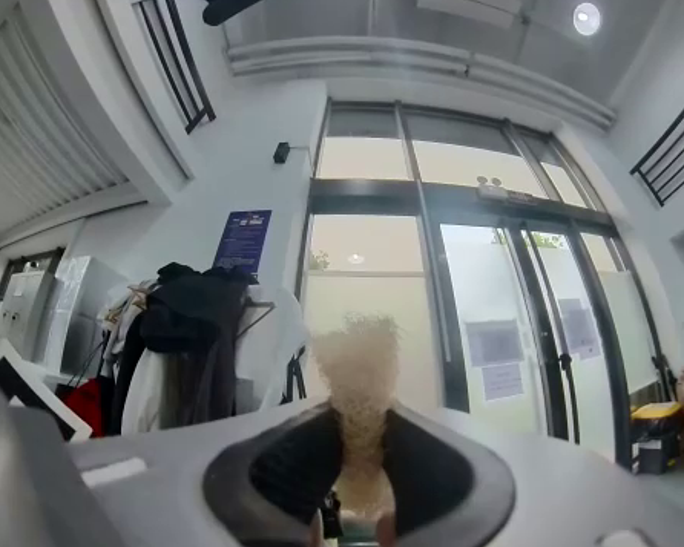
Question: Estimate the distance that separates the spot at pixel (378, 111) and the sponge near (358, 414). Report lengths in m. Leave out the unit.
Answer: 3.59

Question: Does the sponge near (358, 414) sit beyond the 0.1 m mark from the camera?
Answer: No.

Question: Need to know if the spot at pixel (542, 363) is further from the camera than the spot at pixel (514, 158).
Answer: No.

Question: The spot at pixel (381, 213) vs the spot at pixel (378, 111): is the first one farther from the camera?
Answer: No.

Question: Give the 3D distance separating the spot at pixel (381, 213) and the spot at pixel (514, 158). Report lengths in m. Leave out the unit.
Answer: 2.17

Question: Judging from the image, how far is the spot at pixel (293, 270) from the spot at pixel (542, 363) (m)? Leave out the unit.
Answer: 1.84

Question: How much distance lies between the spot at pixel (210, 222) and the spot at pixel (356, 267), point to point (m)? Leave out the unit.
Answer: 1.06

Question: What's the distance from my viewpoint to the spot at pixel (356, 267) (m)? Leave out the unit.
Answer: 1.67

